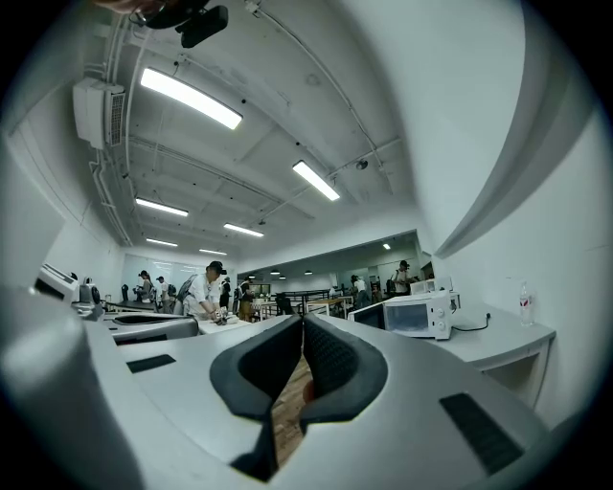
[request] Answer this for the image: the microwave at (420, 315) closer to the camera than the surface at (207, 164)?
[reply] yes
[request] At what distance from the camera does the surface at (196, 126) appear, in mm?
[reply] around 1572 mm
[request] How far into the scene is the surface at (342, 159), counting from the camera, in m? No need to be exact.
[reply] around 2.41 m
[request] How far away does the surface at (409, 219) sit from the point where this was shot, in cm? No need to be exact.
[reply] around 279 cm
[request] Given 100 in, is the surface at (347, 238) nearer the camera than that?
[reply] no
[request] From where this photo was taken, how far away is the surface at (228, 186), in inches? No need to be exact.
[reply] around 125 in
